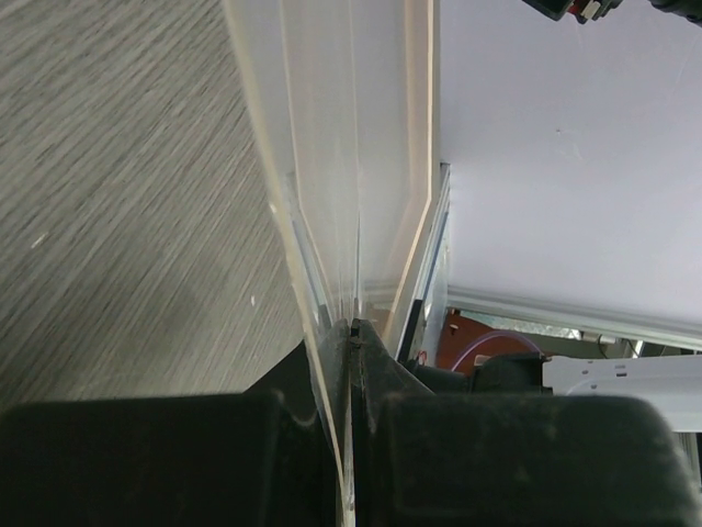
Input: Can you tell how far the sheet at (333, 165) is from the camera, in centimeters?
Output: It's roughly 22.7 cm from the lens.
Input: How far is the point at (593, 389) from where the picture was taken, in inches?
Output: The point at (593, 389) sits about 16.4 in away.
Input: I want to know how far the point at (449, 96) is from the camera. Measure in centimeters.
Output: Around 56.6 cm.
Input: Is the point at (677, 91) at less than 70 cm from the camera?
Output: yes
